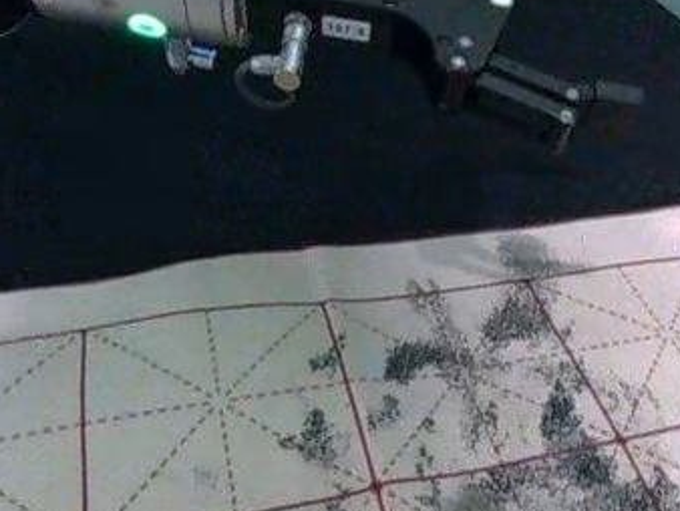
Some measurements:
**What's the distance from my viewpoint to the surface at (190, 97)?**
49.4 cm.

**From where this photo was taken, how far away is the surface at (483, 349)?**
It's about 33.1 cm away.

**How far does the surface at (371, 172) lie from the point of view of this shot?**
Approximately 43.6 cm.

